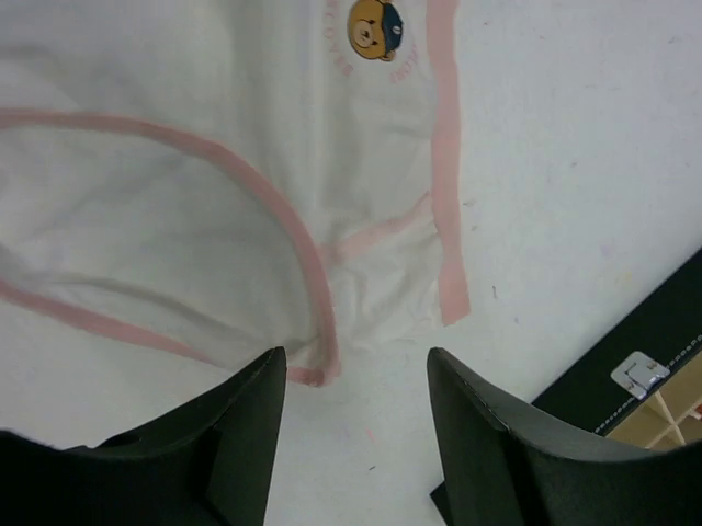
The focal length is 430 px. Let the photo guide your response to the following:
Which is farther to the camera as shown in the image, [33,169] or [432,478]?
[432,478]

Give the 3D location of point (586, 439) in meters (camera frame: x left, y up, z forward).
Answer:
(-0.037, -0.028, 0.070)

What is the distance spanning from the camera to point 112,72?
0.141 meters

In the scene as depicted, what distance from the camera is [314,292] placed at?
208mm

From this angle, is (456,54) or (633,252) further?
(633,252)

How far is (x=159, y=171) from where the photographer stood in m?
0.160

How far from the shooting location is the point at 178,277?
18.1cm

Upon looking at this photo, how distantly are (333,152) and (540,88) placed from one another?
106 mm

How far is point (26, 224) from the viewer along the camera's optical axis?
0.153 meters

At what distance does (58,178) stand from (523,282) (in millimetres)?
235

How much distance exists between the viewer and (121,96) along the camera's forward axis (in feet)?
0.477

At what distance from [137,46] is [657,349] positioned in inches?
13.08

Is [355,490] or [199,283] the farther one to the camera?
[355,490]

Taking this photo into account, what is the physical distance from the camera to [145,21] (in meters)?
0.138

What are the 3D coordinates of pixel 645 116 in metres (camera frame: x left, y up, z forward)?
(-0.157, 0.084, 0.235)

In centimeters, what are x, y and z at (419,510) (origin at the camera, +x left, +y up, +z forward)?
(-4.6, -18.6, 33.0)

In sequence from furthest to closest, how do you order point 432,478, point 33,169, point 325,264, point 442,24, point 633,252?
point 432,478 > point 633,252 > point 325,264 > point 442,24 > point 33,169

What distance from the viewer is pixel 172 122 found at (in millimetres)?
154

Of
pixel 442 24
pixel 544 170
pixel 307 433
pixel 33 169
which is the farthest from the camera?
pixel 307 433

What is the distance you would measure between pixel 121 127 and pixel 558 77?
19.1 centimetres

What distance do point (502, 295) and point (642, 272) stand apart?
11.8 centimetres

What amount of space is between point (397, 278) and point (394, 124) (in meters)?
0.077

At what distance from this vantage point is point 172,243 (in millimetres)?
174
